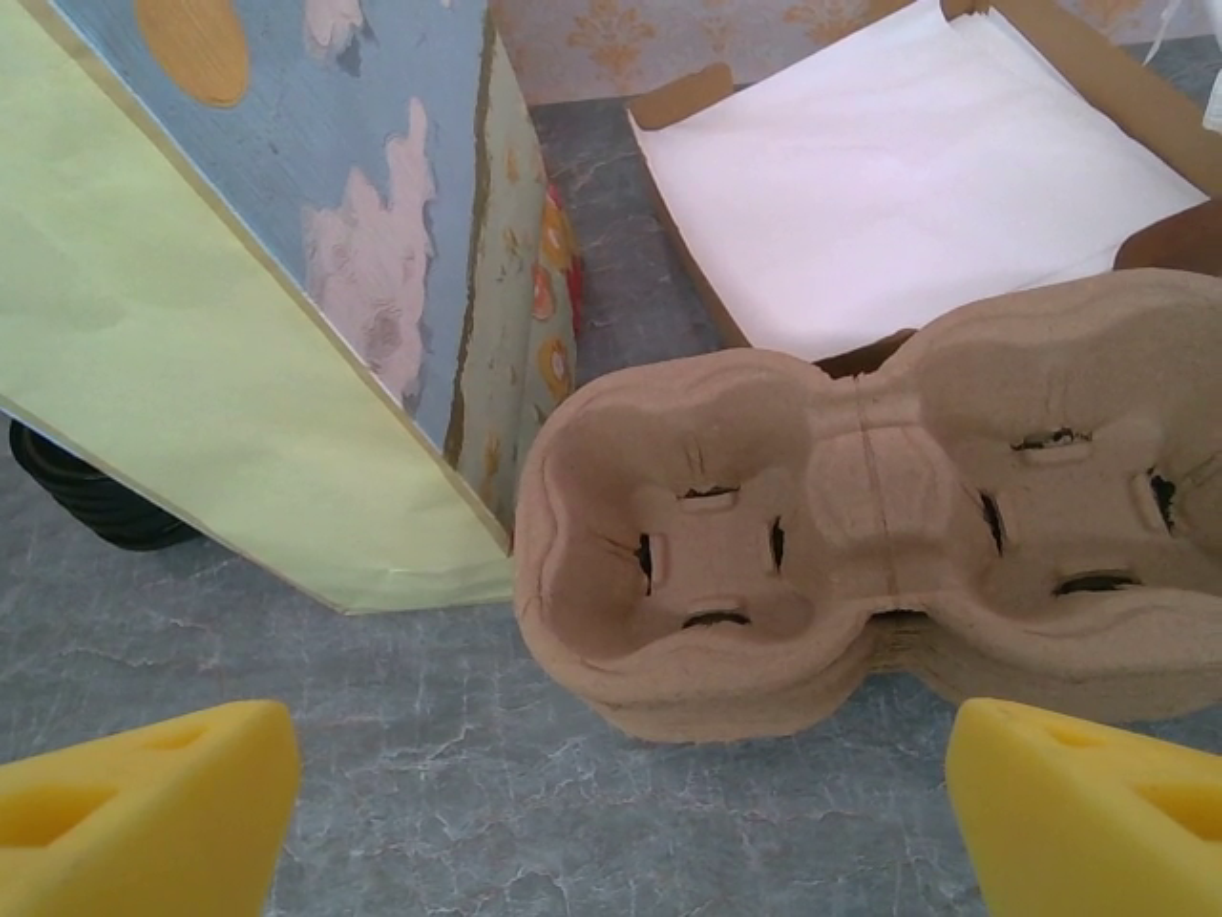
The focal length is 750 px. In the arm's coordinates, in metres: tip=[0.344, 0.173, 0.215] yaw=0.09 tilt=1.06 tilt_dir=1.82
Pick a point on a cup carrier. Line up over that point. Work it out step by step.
Cup carrier: at (841, 554)
Spot straight below the gripper: (778, 862)
Error right in the picture ≈ 0.034 m
Error up in the picture ≈ 0.064 m
Picture right, in the arm's axes = (cos(yaw), sin(yaw)) = (cos(0.09), sin(0.09)) = (0.996, 0.090)
Picture up, in the arm's axes = (-sin(yaw), cos(yaw)) = (-0.090, 0.996)
Move = error right × picture right + error up × picture up = 0.034 × (0.996, 0.090) + 0.064 × (-0.090, 0.996) = (0.028, 0.067) m
Goal = tip + move = (0.344, 0.173) + (0.028, 0.067) = (0.372, 0.240) m
Length of the move = √(0.028² + 0.067²) = 0.073 m
Lined up before moving (within 0.02 m)? 0.073 ≥ 0.02, so no
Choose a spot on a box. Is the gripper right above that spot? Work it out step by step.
Box: at (678, 100)
Spot straight below the gripper: (778, 862)
Error right in the picture ≈ -0.006 m
Error up in the picture ≈ 0.370 m
Picture right, in the arm's axes = (cos(yaw), sin(yaw)) = (cos(0.09), sin(0.09)) = (0.996, 0.090)
Picture up, in the arm's axes = (-sin(yaw), cos(yaw)) = (-0.090, 0.996)
Move = error right × picture right + error up × picture up = -0.006 × (0.996, 0.090) + 0.370 × (-0.090, 0.996) = (-0.039, 0.368) m
Goal = tip + move = (0.344, 0.173) + (-0.039, 0.368) = (0.305, 0.541) m
Length of the move = √((-0.039)² + 0.368²) = 0.370 m
Lined up (within 0.02 m)? 0.370 ≥ 0.02, so no
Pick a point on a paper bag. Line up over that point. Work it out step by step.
Paper bag: at (231, 344)
Spot straight below the gripper: (778, 862)
Error right in the picture ≈ -0.106 m
Error up in the picture ≈ 0.105 m
Picture right, in the arm's axes = (cos(yaw), sin(yaw)) = (cos(0.09), sin(0.09)) = (0.996, 0.090)
Picture up, in the arm's axes = (-sin(yaw), cos(yaw)) = (-0.090, 0.996)
Move = error right × picture right + error up × picture up = -0.106 × (0.996, 0.090) + 0.105 × (-0.090, 0.996) = (-0.115, 0.095) m
Goal = tip + move = (0.344, 0.173) + (-0.115, 0.095) = (0.229, 0.268) m
Length of the move = √((-0.115)² + 0.095²) = 0.149 m
Lined up before moving (within 0.02 m)? 0.149 ≥ 0.02, so no
